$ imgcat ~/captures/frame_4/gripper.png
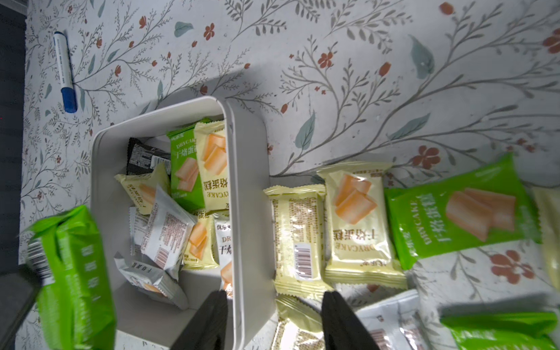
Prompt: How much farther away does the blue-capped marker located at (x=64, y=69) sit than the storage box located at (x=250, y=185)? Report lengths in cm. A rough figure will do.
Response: 20

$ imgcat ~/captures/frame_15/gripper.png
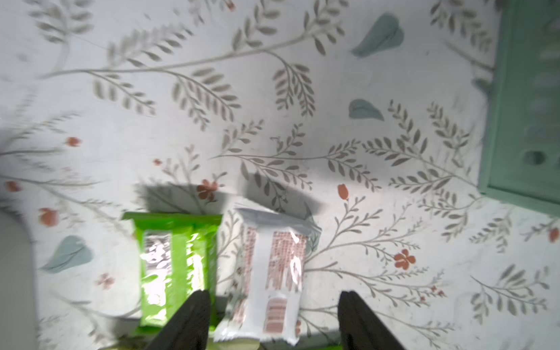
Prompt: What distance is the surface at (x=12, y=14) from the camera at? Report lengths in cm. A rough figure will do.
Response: 12

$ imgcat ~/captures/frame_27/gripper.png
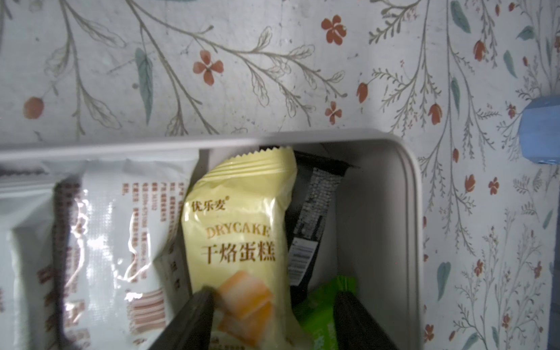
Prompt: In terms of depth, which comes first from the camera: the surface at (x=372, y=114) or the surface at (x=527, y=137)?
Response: surface at (x=372, y=114)

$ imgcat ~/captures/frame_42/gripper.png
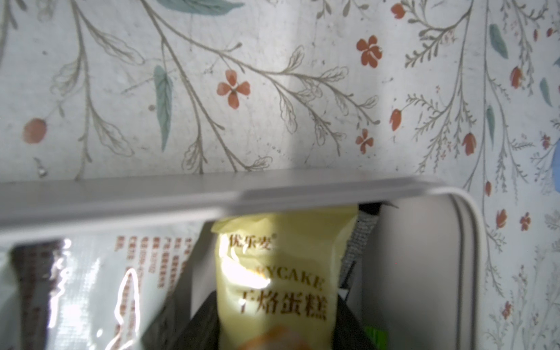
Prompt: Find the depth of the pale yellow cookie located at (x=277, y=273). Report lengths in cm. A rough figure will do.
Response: 7

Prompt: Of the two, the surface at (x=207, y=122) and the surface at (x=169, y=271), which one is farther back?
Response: surface at (x=207, y=122)

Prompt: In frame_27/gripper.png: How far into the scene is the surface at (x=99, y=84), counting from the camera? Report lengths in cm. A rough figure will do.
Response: 10

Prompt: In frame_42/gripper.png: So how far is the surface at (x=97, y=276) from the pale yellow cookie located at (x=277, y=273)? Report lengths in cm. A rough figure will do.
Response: 5

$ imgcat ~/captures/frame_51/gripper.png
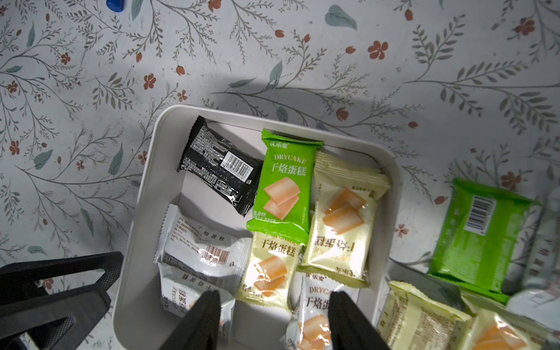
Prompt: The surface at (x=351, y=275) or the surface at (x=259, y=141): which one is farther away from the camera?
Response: surface at (x=259, y=141)

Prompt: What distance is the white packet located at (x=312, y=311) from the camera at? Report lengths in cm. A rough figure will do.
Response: 18

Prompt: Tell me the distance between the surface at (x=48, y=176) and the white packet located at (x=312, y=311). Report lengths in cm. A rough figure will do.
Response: 34

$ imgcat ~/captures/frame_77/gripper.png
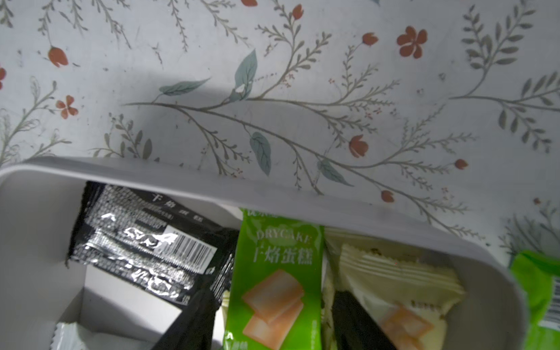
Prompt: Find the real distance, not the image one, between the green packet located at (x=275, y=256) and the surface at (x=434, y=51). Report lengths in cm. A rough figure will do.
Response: 14

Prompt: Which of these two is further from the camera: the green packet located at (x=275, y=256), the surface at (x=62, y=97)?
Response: surface at (x=62, y=97)

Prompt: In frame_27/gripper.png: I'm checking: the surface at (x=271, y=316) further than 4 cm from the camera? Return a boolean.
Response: true

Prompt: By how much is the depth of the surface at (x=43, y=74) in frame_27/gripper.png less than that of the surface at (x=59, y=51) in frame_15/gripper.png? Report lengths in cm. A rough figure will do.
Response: 4

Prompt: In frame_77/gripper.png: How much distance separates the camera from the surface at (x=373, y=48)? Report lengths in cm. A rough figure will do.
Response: 13

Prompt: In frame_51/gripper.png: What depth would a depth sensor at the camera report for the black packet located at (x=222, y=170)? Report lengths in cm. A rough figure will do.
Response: 21

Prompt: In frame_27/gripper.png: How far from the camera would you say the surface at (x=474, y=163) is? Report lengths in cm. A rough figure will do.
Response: 21

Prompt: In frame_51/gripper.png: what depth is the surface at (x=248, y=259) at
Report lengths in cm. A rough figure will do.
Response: 20

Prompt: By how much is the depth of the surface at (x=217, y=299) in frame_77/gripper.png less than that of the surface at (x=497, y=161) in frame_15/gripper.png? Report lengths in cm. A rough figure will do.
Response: 2

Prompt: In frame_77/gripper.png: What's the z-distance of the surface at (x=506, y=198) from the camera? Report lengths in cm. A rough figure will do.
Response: 13

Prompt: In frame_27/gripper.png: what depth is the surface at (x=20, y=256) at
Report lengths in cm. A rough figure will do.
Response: 7

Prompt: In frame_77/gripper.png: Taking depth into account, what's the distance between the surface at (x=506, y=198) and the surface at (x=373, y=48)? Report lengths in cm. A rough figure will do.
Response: 11

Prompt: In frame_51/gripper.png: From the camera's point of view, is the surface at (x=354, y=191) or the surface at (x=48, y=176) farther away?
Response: surface at (x=48, y=176)

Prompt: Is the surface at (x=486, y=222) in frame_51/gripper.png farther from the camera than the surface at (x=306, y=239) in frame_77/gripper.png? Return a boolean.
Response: true

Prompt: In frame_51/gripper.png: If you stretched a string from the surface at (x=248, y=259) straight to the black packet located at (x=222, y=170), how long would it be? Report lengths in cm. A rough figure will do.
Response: 8

